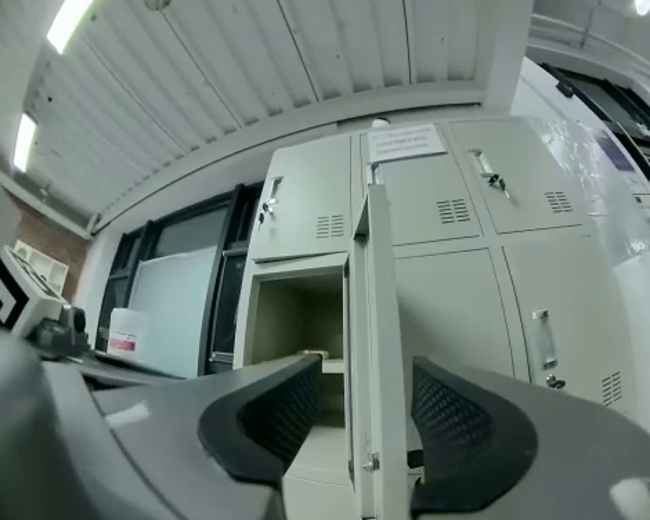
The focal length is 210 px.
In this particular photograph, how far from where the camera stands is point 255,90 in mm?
1373

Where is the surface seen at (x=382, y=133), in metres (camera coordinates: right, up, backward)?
(0.167, 0.397, -0.575)

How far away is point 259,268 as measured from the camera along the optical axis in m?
0.532

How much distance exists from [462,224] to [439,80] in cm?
157.4

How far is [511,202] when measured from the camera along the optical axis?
355 mm

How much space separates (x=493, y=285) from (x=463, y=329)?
0.347 ft

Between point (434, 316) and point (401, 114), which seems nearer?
point (434, 316)

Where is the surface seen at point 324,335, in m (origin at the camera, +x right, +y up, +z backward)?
(-0.008, -0.300, -0.810)

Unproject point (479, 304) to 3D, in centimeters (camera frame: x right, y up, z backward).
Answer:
(28.2, -8.5, -31.5)

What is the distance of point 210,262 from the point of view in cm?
174.5

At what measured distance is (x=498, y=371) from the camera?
0.259 m

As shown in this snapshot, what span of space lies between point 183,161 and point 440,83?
2.466 meters

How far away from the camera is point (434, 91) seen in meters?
1.110

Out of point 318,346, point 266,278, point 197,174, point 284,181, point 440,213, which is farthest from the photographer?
point 197,174

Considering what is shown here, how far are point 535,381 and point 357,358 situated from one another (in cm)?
33.4

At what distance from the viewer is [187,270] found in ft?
6.026

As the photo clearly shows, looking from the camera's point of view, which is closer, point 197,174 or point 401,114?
point 401,114

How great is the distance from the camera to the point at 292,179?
60.3 cm

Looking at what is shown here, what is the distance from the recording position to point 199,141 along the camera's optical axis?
1.794m

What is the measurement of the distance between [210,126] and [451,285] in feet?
7.316

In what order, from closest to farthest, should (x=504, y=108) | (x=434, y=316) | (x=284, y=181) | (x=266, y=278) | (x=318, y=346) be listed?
(x=434, y=316) < (x=266, y=278) < (x=284, y=181) < (x=318, y=346) < (x=504, y=108)

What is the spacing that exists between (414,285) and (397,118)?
1.425 meters

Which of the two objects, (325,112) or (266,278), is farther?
(325,112)
